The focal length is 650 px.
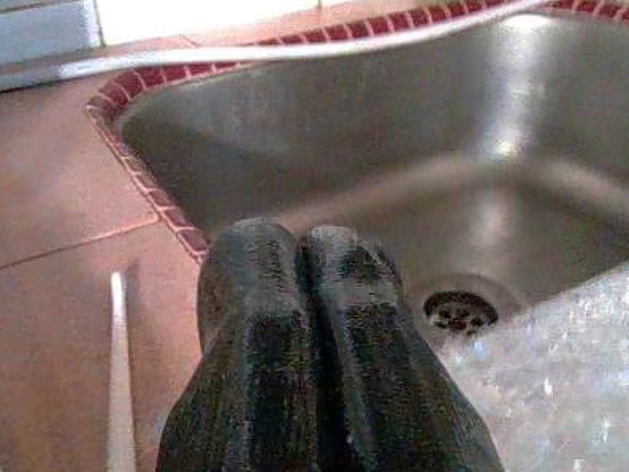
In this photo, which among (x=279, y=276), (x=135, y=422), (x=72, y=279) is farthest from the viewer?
(x=72, y=279)

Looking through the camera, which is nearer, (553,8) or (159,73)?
(159,73)

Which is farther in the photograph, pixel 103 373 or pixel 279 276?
pixel 103 373

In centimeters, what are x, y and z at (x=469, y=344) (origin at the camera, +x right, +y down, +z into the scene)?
(3.2, 2.3, 13.6)

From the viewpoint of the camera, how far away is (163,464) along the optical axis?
2.41 inches

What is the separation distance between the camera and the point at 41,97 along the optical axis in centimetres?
37.2

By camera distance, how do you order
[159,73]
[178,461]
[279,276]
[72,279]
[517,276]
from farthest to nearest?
[517,276], [159,73], [72,279], [279,276], [178,461]

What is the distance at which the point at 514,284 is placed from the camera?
1.547 feet

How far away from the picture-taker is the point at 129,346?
192mm

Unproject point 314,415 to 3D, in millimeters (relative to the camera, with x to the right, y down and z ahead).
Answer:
(0, 18, 62)

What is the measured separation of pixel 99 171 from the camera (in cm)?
29.2

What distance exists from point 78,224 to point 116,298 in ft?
0.18

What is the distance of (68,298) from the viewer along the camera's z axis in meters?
0.21

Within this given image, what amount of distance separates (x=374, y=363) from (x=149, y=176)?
0.781 ft

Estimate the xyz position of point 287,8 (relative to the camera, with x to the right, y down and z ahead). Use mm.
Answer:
(-23, -186, 526)

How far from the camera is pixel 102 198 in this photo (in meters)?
0.27

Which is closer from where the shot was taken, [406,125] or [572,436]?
[572,436]

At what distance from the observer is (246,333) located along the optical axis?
2.65 inches

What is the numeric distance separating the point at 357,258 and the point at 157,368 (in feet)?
0.37

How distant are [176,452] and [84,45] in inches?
17.69

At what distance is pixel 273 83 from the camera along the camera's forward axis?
1.464 feet

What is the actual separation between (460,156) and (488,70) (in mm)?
74

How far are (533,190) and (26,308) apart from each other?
453 mm
